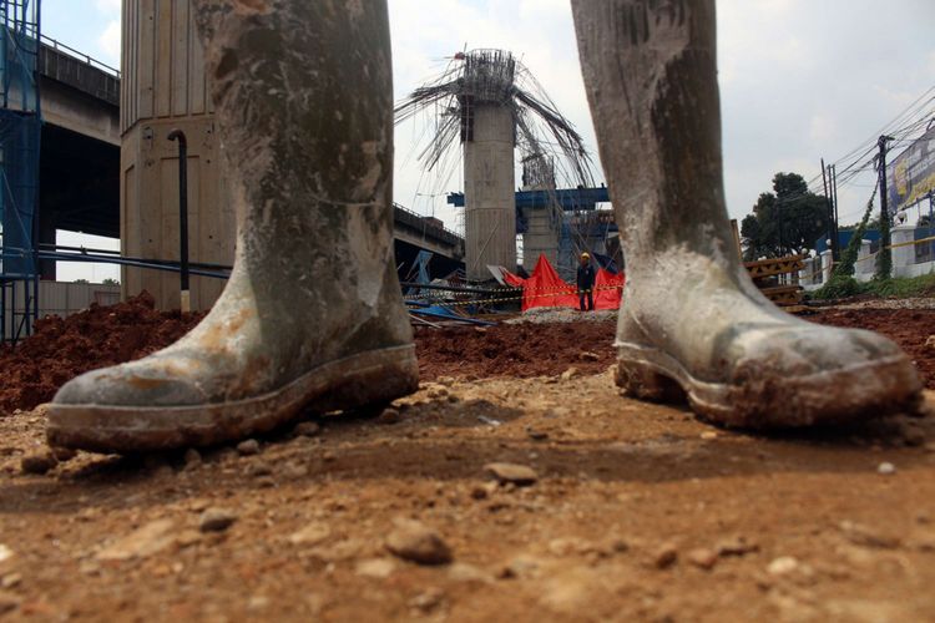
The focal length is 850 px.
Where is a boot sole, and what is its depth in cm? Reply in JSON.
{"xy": [241, 413], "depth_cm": 64.1}
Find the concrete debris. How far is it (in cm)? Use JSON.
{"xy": [418, 543], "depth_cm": 47.4}
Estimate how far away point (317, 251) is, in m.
0.72
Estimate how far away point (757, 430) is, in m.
0.61
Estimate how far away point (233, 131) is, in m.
0.72
